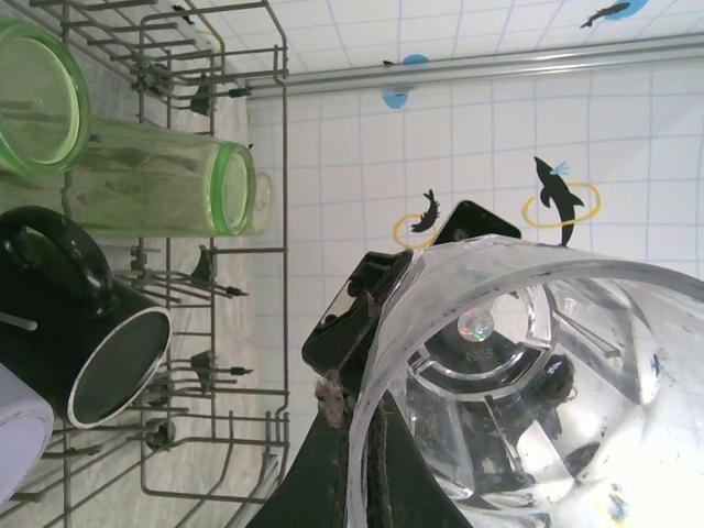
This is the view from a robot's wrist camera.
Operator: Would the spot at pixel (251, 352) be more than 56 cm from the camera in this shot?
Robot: yep
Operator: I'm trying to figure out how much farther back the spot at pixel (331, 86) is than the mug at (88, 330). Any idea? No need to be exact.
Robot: 58 cm
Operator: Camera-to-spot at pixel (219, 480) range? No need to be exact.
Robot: 62 cm
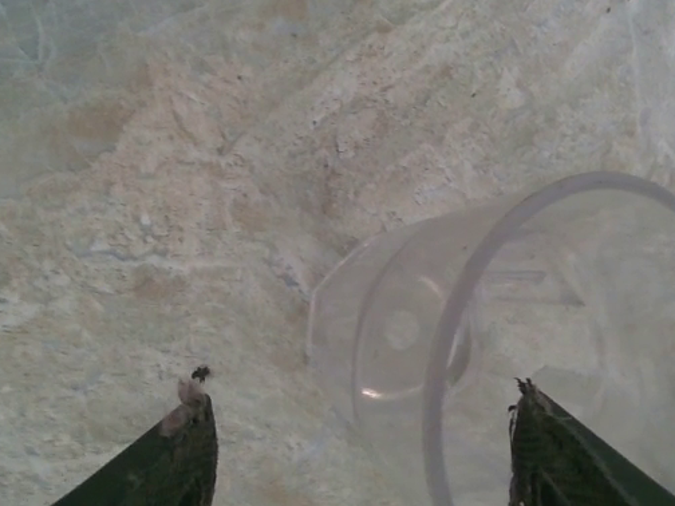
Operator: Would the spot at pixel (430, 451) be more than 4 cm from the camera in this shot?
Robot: yep
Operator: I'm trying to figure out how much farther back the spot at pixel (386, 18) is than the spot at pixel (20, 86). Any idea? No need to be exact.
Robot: 4 cm
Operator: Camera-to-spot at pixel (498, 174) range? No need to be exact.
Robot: 20 cm
